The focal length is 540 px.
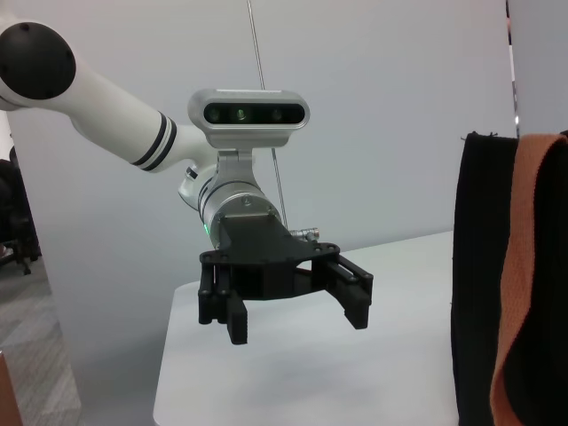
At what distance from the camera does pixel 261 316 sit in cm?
65.3

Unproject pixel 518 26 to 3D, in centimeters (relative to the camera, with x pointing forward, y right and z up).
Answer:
(85.8, 36.1, 29.7)

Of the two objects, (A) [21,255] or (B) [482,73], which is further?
(A) [21,255]

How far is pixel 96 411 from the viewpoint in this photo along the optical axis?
0.914m

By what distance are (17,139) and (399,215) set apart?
61.2 cm

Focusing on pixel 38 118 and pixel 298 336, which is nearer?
pixel 298 336

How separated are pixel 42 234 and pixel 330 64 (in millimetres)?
523

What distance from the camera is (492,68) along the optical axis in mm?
878

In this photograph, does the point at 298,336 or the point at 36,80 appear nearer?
the point at 36,80

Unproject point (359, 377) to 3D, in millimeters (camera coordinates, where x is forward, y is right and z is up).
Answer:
(473, 61, -143)

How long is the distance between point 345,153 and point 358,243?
5.98 inches

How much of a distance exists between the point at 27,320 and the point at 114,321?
6.373 ft

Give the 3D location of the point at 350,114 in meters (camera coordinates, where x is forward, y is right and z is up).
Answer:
(0.859, 0.096, 0.160)

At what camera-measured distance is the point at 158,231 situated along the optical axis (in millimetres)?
867

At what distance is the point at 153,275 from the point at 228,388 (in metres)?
0.429

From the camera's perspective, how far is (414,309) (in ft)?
1.969

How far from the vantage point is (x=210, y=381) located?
0.508 m

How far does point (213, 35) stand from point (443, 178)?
17.13 inches

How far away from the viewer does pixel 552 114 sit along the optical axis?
0.822 m

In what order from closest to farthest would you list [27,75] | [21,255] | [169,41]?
[27,75] < [169,41] < [21,255]

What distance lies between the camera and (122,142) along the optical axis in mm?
508

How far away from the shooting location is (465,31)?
0.861 metres

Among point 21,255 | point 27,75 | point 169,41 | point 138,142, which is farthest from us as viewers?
point 21,255
